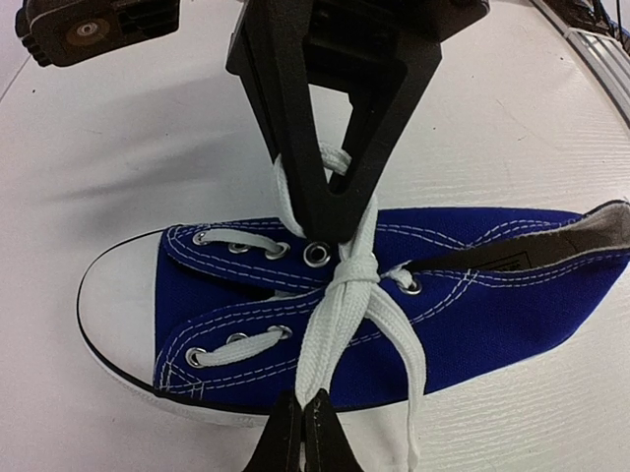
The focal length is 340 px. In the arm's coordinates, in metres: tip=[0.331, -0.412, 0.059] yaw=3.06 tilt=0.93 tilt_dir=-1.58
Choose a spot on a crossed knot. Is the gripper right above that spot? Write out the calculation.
Crossed knot: at (354, 266)
Going straight down, the gripper lands at: (318, 397)
Offset right in the image ≈ 0.016 m
Offset up in the image ≈ 0.040 m
Image right, in the arm's axes = (cos(yaw), sin(yaw)) = (cos(3.06), sin(3.06)) = (-0.997, 0.082)
Image up, in the arm's axes = (-sin(yaw), cos(yaw)) = (-0.082, -0.997)
Move = offset right × image right + offset up × image up = 0.016 × (-0.997, 0.082) + 0.040 × (-0.082, -0.997) = (-0.019, -0.039) m
New position = tip + move = (0.331, -0.412) + (-0.019, -0.039) = (0.312, -0.451) m
Distance to move = √((-0.019)² + (-0.039)²) = 0.043 m
Lined up (within 0.02 m)? 0.043 ≥ 0.02, so no
